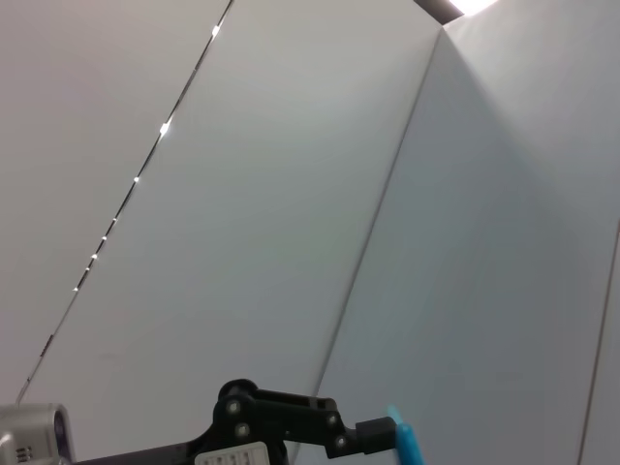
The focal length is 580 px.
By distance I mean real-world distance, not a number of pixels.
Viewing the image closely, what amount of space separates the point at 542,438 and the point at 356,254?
435mm

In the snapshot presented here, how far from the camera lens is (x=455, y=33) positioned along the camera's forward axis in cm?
101.2

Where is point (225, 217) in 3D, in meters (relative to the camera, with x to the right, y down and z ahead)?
(-0.130, -0.023, 0.832)

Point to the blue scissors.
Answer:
(405, 444)

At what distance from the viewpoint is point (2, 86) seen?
0.70 metres

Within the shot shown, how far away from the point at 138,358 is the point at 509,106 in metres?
0.60

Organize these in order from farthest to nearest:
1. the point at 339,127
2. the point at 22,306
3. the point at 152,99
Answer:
the point at 339,127 → the point at 152,99 → the point at 22,306

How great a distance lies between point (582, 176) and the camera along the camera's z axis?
0.65 m

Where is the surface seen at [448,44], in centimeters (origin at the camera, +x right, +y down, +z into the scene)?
(22.7, -32.8, 101.9)

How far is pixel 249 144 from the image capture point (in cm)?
86.3

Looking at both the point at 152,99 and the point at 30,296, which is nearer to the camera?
the point at 30,296

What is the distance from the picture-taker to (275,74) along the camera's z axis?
89.6 cm

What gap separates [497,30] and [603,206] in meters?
0.41

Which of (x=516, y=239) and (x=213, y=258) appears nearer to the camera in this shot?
(x=516, y=239)

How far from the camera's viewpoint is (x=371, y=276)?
0.91 metres

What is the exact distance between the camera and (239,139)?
85.8 cm

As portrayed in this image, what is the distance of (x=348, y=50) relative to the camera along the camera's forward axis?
969mm
